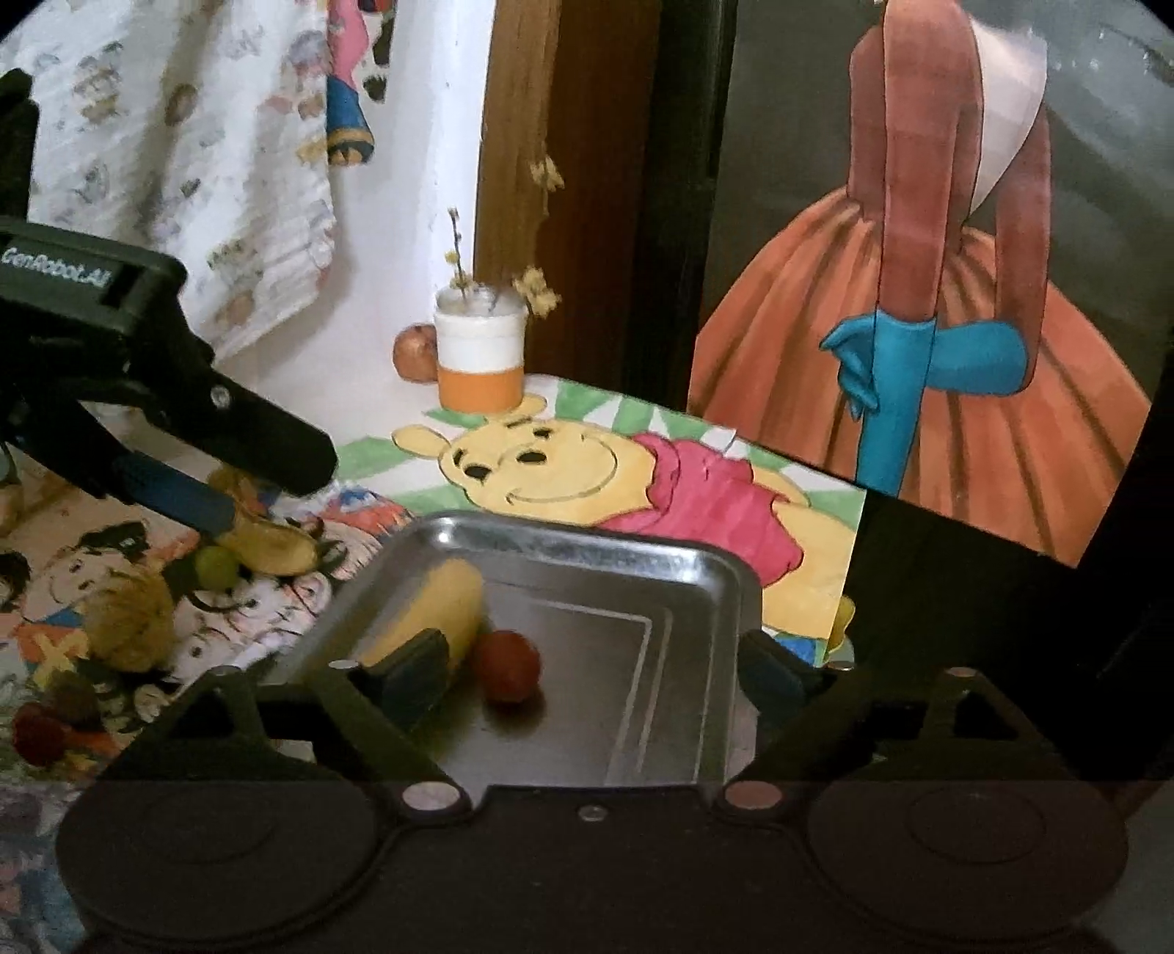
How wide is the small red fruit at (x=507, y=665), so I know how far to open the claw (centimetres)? 3 centimetres
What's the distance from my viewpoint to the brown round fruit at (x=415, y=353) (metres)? 0.50 metres
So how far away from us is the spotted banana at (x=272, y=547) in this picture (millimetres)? 258 millimetres
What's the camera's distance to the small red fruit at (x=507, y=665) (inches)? 8 inches
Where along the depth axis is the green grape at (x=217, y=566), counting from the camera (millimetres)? 248 millimetres
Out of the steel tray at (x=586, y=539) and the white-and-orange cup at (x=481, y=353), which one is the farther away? the white-and-orange cup
